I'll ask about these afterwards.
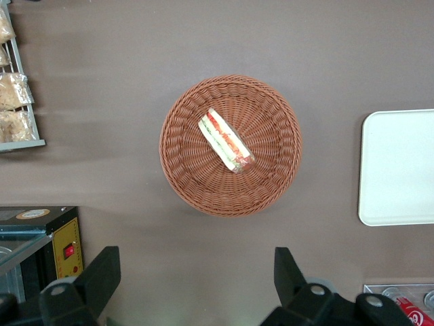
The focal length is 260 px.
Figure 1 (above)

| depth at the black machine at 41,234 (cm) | 50.6 |
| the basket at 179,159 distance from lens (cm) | 58.2 |
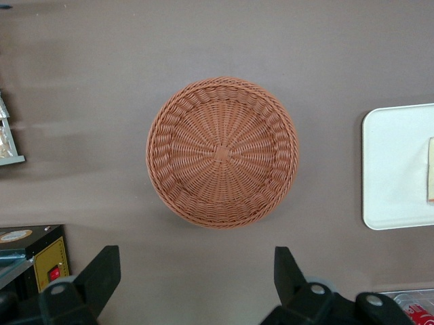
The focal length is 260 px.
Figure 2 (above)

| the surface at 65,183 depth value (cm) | 57.1 |
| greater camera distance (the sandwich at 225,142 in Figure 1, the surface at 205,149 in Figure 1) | surface at 205,149 in Figure 1 |
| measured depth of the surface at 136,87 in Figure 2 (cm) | 53.9 |
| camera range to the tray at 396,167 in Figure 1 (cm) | 60.0 |
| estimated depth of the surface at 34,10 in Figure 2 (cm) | 51.7 |
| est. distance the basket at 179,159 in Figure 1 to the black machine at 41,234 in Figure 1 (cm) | 30.4 |
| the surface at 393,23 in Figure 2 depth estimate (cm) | 52.0 |
